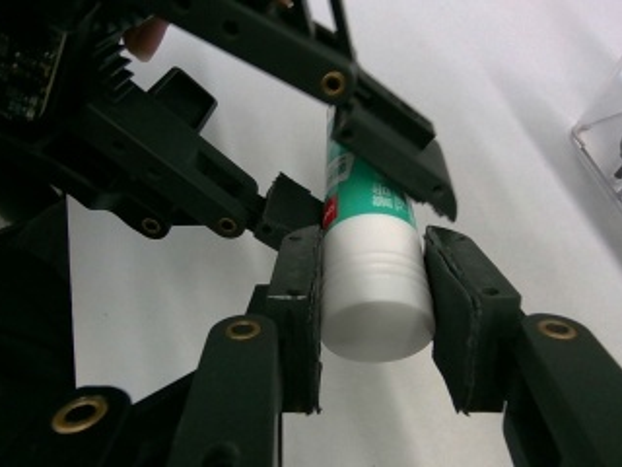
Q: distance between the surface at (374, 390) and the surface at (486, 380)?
Best guess: 4.2 inches.

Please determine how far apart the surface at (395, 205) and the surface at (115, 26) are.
3.0 inches

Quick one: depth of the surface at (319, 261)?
The surface at (319, 261) sits about 3.3 inches away.

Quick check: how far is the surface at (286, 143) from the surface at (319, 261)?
5.9 inches or so.

